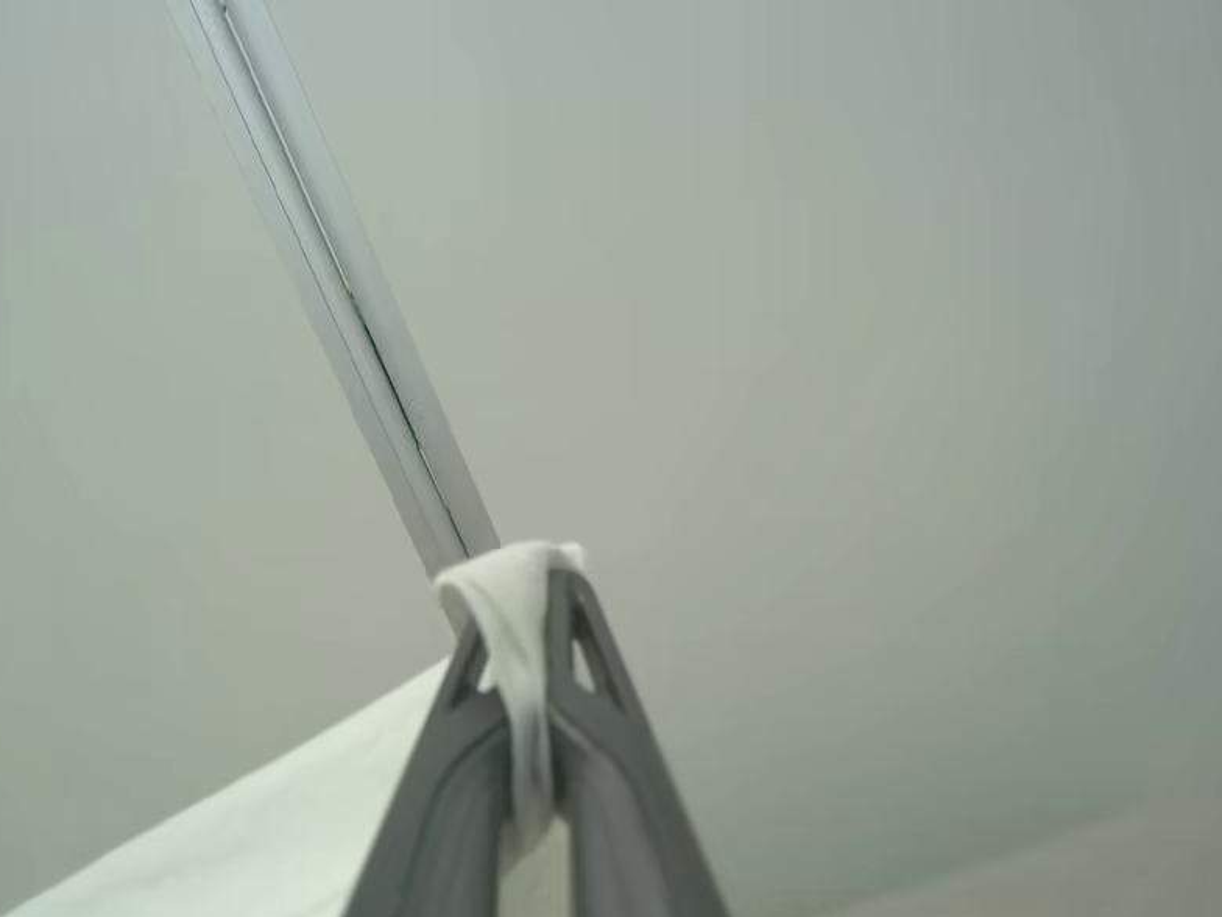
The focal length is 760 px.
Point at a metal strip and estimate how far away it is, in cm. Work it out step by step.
Position in the image: (332, 301)
Edges: (298, 289), (373, 255)
Span in pixels = √((373 − 298)² + (289 − 255)²) = 82 px
Physical span ≈ 6.3 cm
Depth = focal length × physical span / span in pixels = 760 × 6.3 / 82 = 58.4 cm
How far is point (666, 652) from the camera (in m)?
0.621
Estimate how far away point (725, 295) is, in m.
0.564
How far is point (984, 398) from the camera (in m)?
0.567
